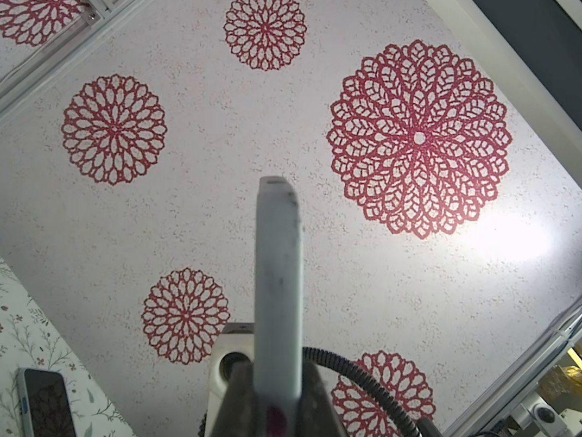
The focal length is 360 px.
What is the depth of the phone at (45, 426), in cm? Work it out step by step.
Real span ≈ 6.3 cm
Edges: (23, 430), (72, 423)
Apparent span = √((72 − 23)² + (430 − 423)²) = 49 px
Distance from the camera = focal length × real span ÷ apparent span = 360 × 6.3 ÷ 49 = 46.3 cm
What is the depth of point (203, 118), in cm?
73.6
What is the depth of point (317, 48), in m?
0.751
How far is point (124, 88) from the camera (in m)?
0.731
